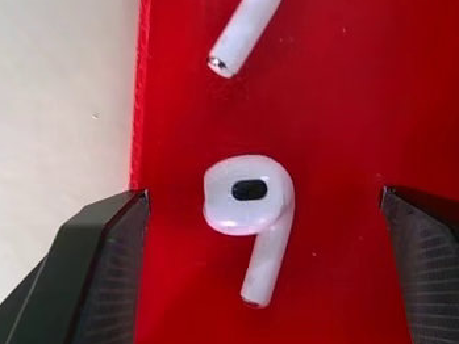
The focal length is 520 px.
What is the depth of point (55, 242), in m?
0.07
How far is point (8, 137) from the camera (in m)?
0.12
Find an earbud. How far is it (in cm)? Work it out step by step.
Location: (250, 192)
Edges: (218, 231), (289, 231)
Apparent span = 289 - 218 = 71 px
True span: about 1.6 cm
Depth = focal length * true span / apparent span = 520 * 1.6 / 71 = 11.7 cm
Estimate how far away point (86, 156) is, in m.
0.13
